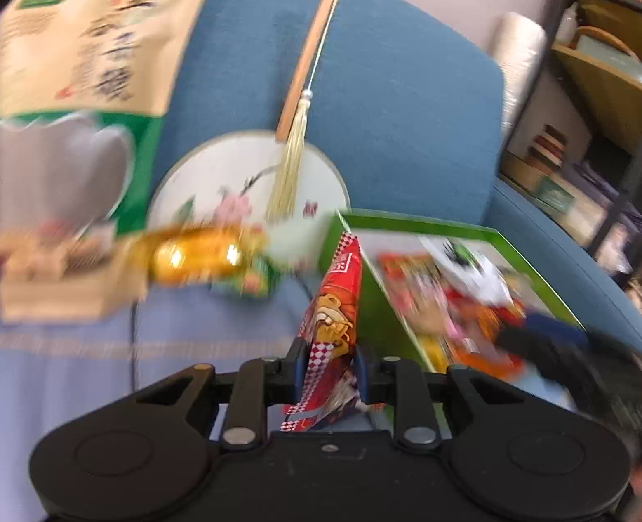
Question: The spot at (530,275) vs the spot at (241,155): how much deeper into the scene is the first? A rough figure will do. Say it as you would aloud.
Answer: eleven centimetres

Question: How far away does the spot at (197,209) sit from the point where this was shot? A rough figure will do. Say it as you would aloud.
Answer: twenty-four centimetres

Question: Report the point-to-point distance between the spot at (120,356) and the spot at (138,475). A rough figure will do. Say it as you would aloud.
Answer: seventeen centimetres

